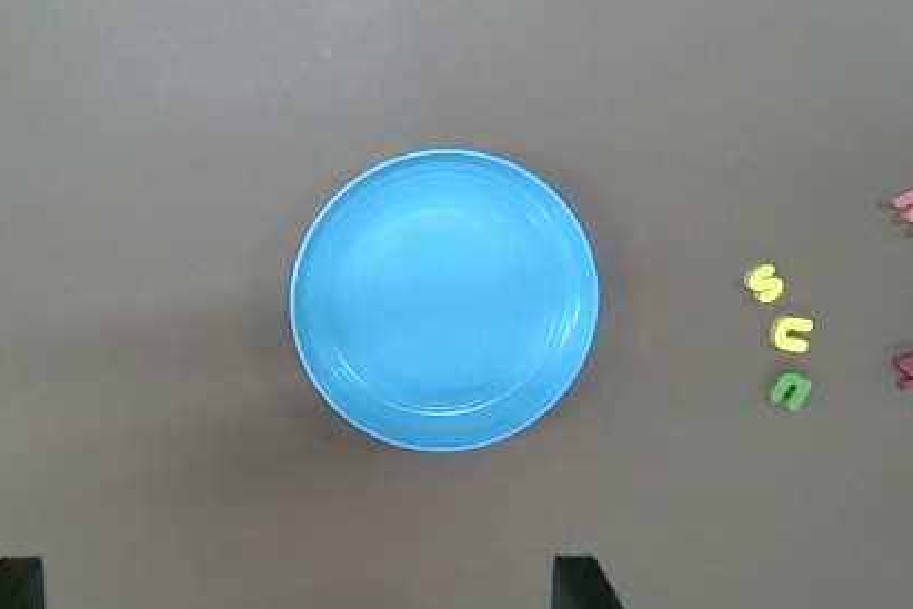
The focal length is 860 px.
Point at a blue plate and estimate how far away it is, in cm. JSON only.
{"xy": [445, 294], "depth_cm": 56.8}
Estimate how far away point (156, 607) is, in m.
0.60
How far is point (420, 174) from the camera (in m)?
0.55
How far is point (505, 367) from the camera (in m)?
0.57
